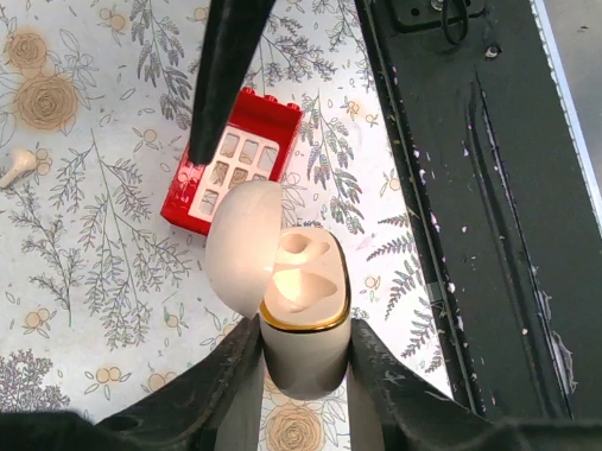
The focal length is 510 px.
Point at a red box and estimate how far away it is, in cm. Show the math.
Location: (263, 129)
Opposite edges: (174, 224), (290, 103)
Size in pixels = sqrt((290 - 174)^2 + (224 - 103)^2) = 168 px
True size: about 11.0 cm
Depth = focal length * true size / size in pixels = 510 * 11.0 / 168 = 33.4 cm
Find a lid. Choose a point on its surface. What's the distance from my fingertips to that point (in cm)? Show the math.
Where the fingertips would meet: pixel (304, 331), depth: about 14.9 cm
Lid: pixel (241, 246), depth: about 12.2 cm
Forward = object depth - fingertip depth = 12.2 - 14.9 = -2.7 cm
Right of the fingertips: about -1.5 cm
Down from the fingertips: about -2.4 cm
Total distance = sqrt(forward^2 + right^2 + down^2) = sqrt((-2.7)^2 + (-1.5)^2 + (-2.4)^2) = 3.9 cm
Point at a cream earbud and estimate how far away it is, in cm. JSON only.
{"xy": [25, 160], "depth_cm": 34.4}
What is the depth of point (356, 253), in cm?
36.3
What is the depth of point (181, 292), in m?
0.35
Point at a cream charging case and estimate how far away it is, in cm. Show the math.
Location: (277, 272)
Opposite edges: (228, 193), (344, 371)
Size in pixels = sqrt((344 - 228)^2 + (371 - 193)^2) = 212 px
True size: about 5.5 cm
Depth = focal length * true size / size in pixels = 510 * 5.5 / 212 = 13.2 cm
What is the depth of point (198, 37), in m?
0.37
